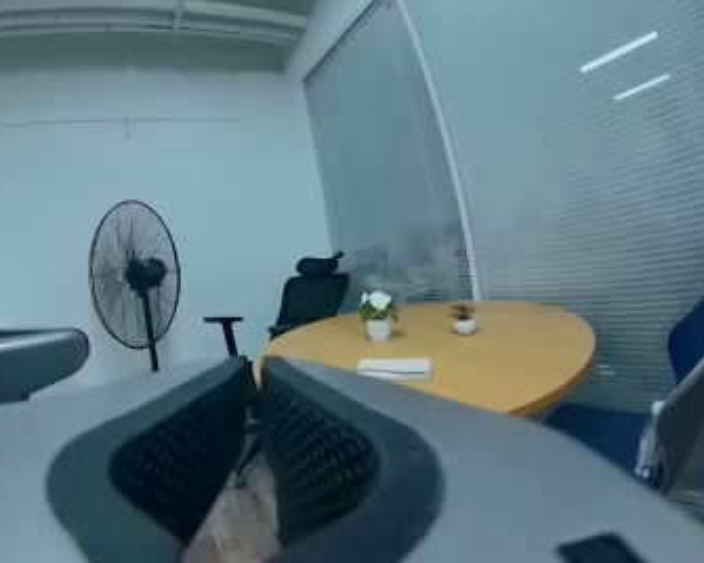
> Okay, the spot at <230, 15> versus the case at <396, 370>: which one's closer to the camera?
The case at <396, 370>
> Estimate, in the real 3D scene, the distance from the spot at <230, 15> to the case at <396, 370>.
2.32 m
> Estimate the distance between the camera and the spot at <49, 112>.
1.28 m
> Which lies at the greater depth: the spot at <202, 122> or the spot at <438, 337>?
The spot at <202, 122>
